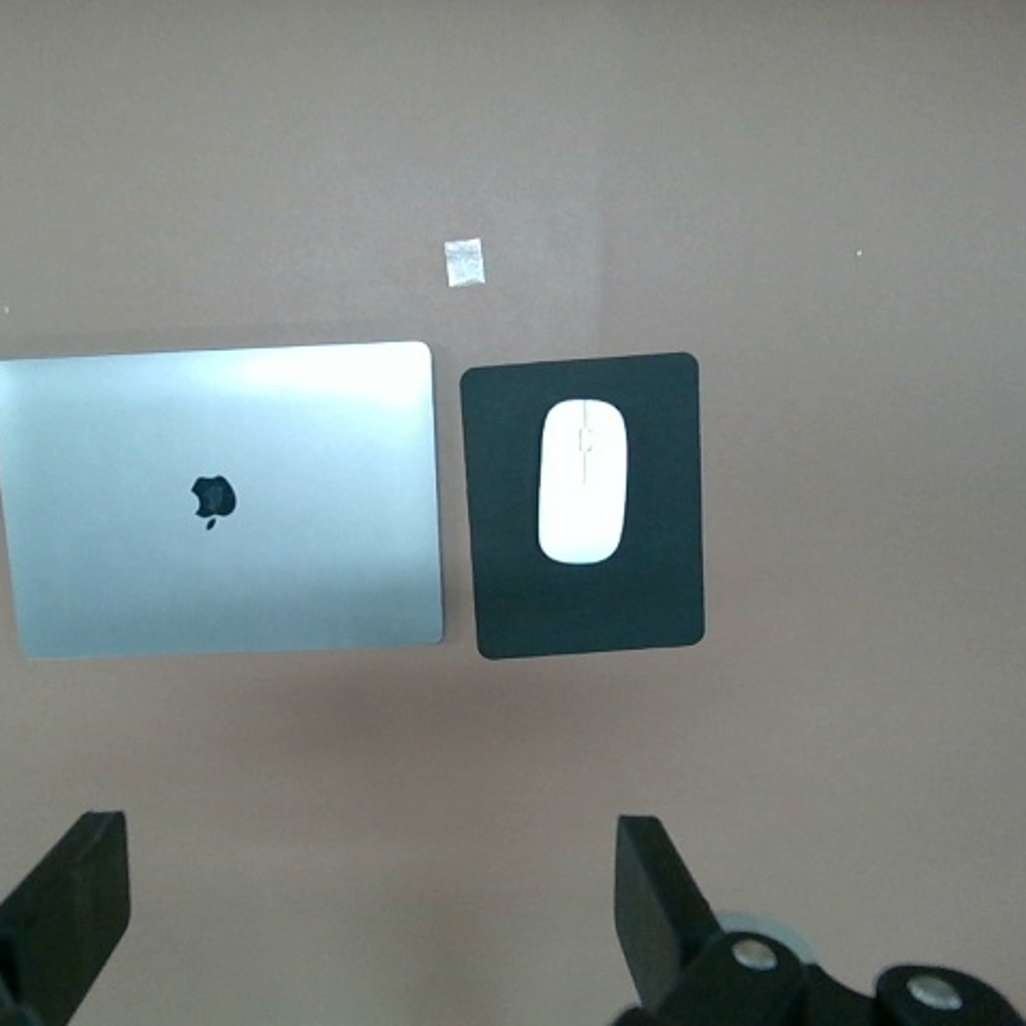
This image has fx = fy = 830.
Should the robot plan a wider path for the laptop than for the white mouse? yes
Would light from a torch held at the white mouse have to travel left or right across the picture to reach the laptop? left
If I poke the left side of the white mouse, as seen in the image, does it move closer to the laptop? no
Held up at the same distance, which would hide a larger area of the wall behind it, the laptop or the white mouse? the laptop
